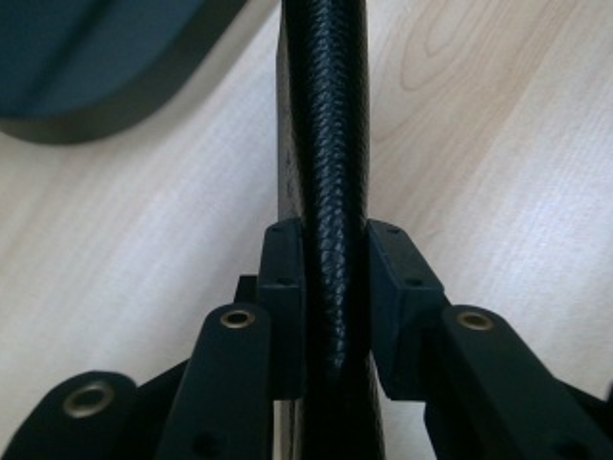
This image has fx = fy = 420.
[request] Give an estimate of the distance between pixel 598,223 and the black case at pixel 328,144. (in cm)
[reply] 14.8
[request] Give an estimate of the distance between pixel 31,108 and pixel 163,388. (in cm)
[reply] 20.3
[request] Give an estimate of the distance between pixel 416,45 and pixel 324,115. (in cm)
[reply] 12.9
[request] Give an estimate of the distance between pixel 554,179 and pixel 525,192. (in cm)
[reply] 1.4
[request] How far off is the black case at pixel 328,144 from whoever took this picture in cm?
[reply] 9.8
[request] Determine whether pixel 554,179 or pixel 324,115 is closer to the camera.
[reply] pixel 324,115
[request] please estimate depth for pixel 525,192
(in cm)
[reply] 18.6
[request] Which one is closer up, pixel 163,388 or pixel 31,108?
[reply] pixel 163,388
